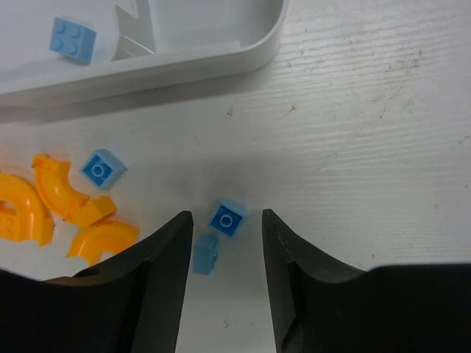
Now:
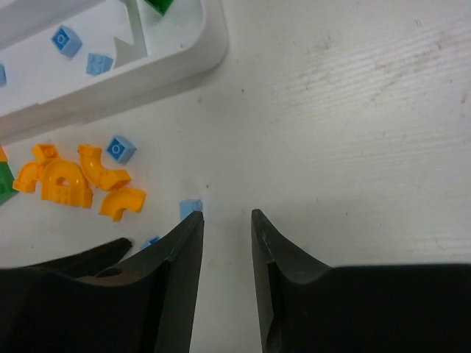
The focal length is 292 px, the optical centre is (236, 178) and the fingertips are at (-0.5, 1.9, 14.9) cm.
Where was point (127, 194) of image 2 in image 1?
[111, 231]
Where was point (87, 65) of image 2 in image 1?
[52, 37]
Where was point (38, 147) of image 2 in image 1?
out of view
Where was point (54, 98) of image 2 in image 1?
[9, 92]
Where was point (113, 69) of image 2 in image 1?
[111, 60]
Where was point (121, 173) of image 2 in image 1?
[103, 201]
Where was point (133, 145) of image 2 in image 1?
[123, 164]
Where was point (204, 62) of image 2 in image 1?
[251, 63]
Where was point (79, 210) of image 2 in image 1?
[33, 247]
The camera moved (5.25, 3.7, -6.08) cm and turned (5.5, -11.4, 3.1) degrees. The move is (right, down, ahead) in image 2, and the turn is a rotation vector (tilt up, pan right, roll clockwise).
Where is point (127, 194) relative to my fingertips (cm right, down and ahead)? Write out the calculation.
Same point in image 1: (111, 231)
Lens distortion: small
Corrected for the turn = (111, 231) rotated by (-5.5, 11.4, -3.1) degrees = (177, 261)
Shift in y = 261 − 194 = 67 px
Pixels from centre = 261 − 178 = 83 px
Depth = (focal length × move down − pixels from centre × move ahead) / shift = (292 × 3.7 − 83 × (-6.08)) / 67 = (1080.4 − (-504.64)) / 67 = 1585.04 / 67 = 23.7 cm
Right of the camera = (x − centre x) × depth / focal length = (127 − 236) × 23.7 / 292 = -8.8 cm
Down from the camera = (y − centre y) × depth / focal length = (194 − 178) × 23.7 / 292 = 1.3 cm
Offset = (right, down, depth) − fingertips = (-8.8, 1.3, 23.7) − (-0.5, 1.9, 14.9) = (-8.3, -0.6, 8.8) cm
Between the fingers? no
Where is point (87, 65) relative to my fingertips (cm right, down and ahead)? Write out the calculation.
Same point in image 1: (52, 37)
Lens distortion: small
Corrected for the turn = (52, 37) rotated by (-5.5, 11.4, -3.1) degrees = (124, 89)
Shift in x = 124 − 87 = 37 px
Pixels from centre = 124 − 236 = -112 px
Depth = (focal length × move right − pixels from centre × move ahead) / shift = (292 × 5.25 − (-112) × (-6.08)) / 37 = (1533 − 680.96) / 37 = 852.04 / 37 = 23.0 cm
Right of the camera ≈ -12.0 cm
Down from the camera ≈ -9.0 cm
Offset = (right, down, depth) − fingertips = (-12.0, -9.0, 23.0) − (-0.5, 1.9, 14.9) = (-11.5, -10.9, 8.1) cm
Between the fingers? no
